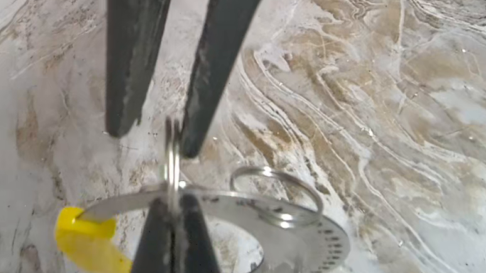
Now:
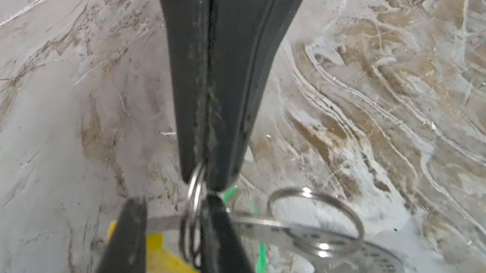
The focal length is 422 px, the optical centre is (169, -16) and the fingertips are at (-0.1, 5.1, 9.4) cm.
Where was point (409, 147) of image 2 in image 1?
[349, 152]
